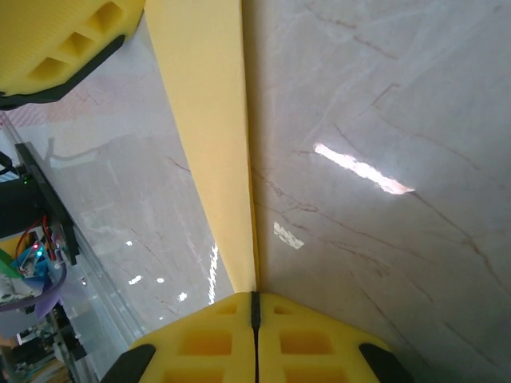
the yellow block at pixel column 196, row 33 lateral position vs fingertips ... 15 mm to the left
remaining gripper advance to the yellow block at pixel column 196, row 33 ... 17 mm
